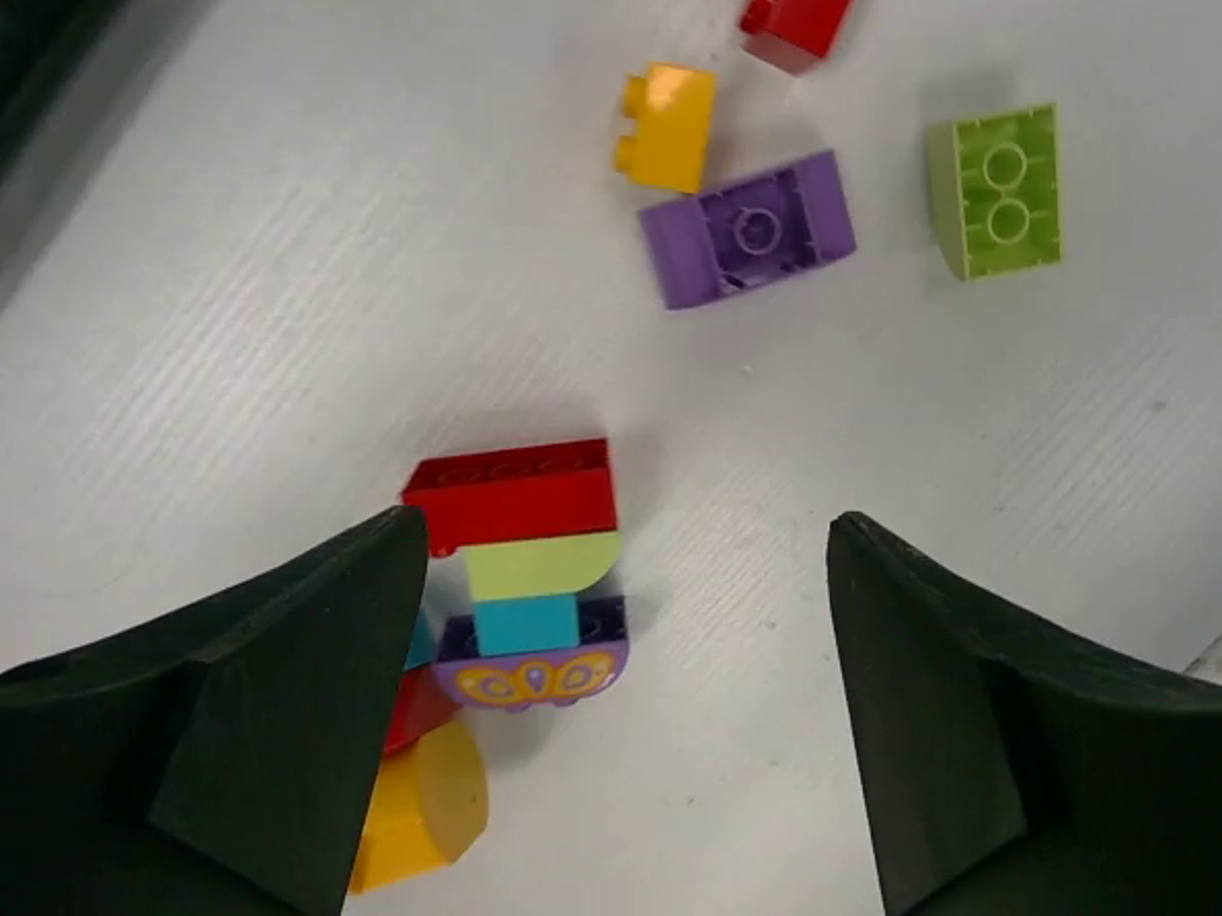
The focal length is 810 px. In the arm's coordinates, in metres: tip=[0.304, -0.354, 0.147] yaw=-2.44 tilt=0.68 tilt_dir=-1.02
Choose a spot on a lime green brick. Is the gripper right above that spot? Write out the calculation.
Lime green brick: at (993, 165)
Where the gripper would land: (590, 412)
Offset right in the picture ≈ 0.118 m
Offset up in the picture ≈ 0.077 m
Picture right, in the arm's axes = (cos(yaw), sin(yaw)) = (cos(-2.44), sin(-2.44)) = (-0.764, -0.645)
Picture up, in the arm's axes = (-sin(yaw), cos(yaw)) = (0.645, -0.764)
Move = offset right × picture right + offset up × picture up = 0.118 × (-0.764, -0.645) + 0.077 × (0.645, -0.764) = (-0.040, -0.135) m
Goal = tip + move = (0.304, -0.354) + (-0.040, -0.135) = (0.264, -0.489) m
Length of the move = √((-0.040)² + (-0.135)²) = 0.141 m
Lined up (within 0.02 m)? 0.141 ≥ 0.02, so no
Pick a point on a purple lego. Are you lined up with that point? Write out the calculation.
Purple lego: at (750, 233)
Where the gripper would land: (590, 412)
Offset right in the picture ≈ 0.047 m
Offset up in the picture ≈ 0.057 m
Picture right, in the arm's axes = (cos(yaw), sin(yaw)) = (cos(-2.44), sin(-2.44)) = (-0.764, -0.645)
Picture up, in the arm's axes = (-sin(yaw), cos(yaw)) = (0.645, -0.764)
Move = offset right × picture right + offset up × picture up = 0.047 × (-0.764, -0.645) + 0.057 × (0.645, -0.764) = (0.001, -0.074) m
Goal = tip + move = (0.304, -0.354) + (0.001, -0.074) = (0.305, -0.428) m
Length of the move = √(0.001² + (-0.074)²) = 0.074 m
Lined up (within 0.02 m)? 0.074 ≥ 0.02, so no
